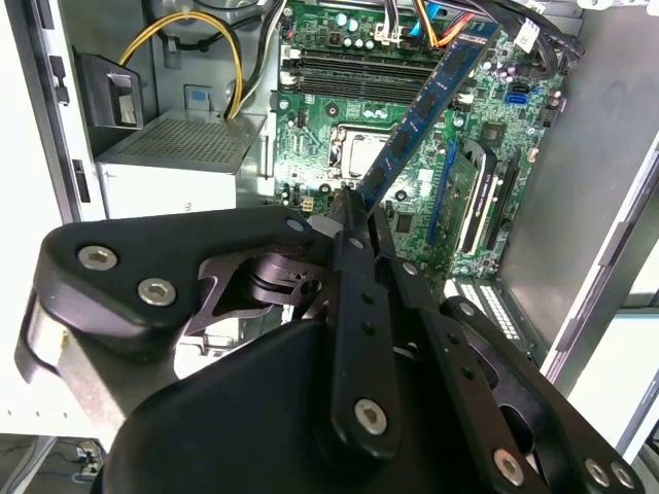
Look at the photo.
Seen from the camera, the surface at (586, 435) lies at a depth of 87 mm.
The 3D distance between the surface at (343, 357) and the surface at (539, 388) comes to 54 mm.
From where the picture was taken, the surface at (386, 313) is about 93 mm away.
